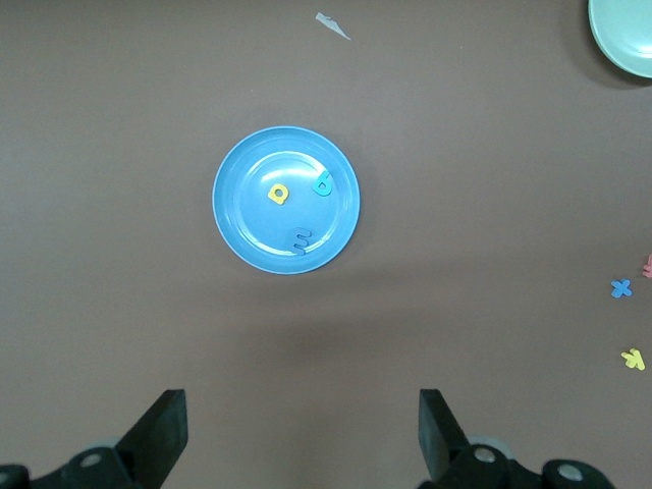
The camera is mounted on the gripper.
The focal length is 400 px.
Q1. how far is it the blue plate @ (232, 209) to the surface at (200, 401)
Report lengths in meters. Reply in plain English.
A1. Taking depth into account, the blue plate @ (232, 209) and the surface at (200, 401) are 0.296 m apart.

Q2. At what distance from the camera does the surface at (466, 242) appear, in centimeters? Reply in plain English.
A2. From the viewpoint of this photo, the surface at (466, 242) is 55.9 cm away.

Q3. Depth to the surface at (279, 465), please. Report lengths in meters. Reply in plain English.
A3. The camera is separated from the surface at (279, 465) by 0.606 m.

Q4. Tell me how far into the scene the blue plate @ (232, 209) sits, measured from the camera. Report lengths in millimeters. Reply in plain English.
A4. From where the picture was taken, the blue plate @ (232, 209) is about 541 mm away.

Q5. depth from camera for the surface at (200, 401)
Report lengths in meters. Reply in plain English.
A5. The surface at (200, 401) has a depth from the camera of 0.592 m.

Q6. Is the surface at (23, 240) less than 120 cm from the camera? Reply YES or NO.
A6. YES

